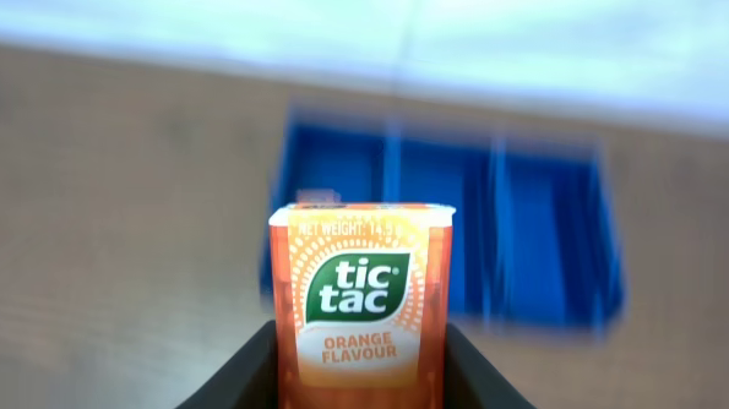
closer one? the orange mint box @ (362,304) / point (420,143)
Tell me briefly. The orange mint box @ (362,304), I think.
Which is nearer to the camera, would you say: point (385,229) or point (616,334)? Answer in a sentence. That's point (385,229).
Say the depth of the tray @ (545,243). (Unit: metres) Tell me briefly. About 0.408 m from the camera.
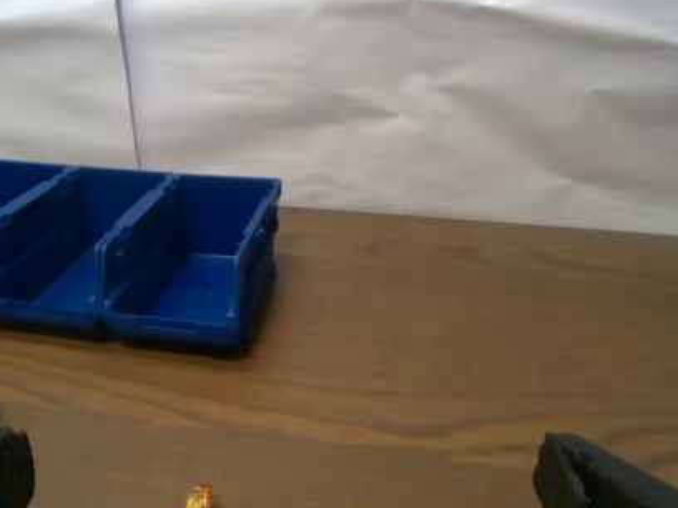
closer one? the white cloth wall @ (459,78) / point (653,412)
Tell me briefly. Point (653,412), I think.
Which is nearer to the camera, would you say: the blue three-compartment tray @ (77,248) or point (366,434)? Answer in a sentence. That's point (366,434).
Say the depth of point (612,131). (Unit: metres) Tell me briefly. About 0.539 m from the camera.
